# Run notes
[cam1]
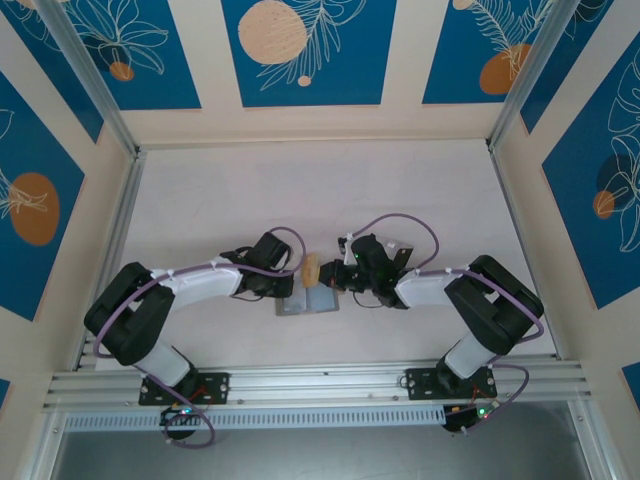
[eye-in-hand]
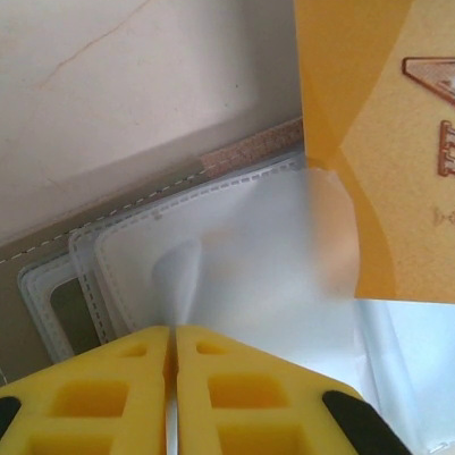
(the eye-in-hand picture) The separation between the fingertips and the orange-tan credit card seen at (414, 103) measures 7 centimetres.
